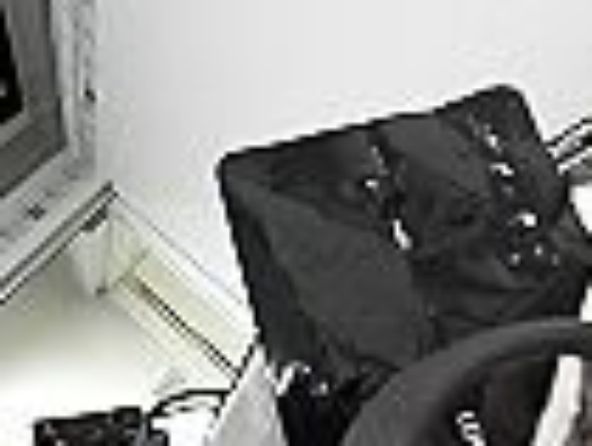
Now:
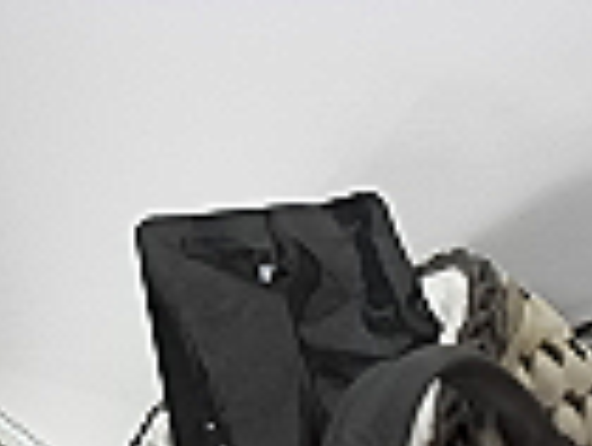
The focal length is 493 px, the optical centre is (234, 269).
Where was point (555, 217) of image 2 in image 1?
out of view
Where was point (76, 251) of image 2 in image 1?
[288, 43]
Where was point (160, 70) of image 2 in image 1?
out of view
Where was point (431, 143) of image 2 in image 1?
out of view
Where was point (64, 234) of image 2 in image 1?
[280, 26]
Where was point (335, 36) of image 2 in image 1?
out of view
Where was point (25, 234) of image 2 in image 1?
[244, 38]
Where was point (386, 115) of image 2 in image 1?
out of view
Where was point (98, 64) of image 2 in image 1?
out of view
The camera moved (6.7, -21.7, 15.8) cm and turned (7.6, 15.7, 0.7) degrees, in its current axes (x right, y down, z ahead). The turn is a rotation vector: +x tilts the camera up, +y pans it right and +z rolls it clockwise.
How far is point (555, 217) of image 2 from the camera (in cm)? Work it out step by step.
Same point in image 1: out of view, so can't triangulate
Depth by eye ≈ 30.9 cm
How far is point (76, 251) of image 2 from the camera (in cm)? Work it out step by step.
Same point in image 1: (288, 43)
Lens distortion: small
Without the rotation = (288, 43) rotated by (-7.6, -15.7, -0.7) degrees = (150, 117)
Disparity in y = 117 − 251 = -134 px
Pixels from centre = 117 − 269 = -152 px
Depth = (focal length × move down − pixels from centre × move ahead) / disparity = (493 × (-21.7) − (-152) × 15.8) / (-134) = (-10698.1 − (-2401.6)) / (-134) = -8296.5 / (-134) = 61.9 cm
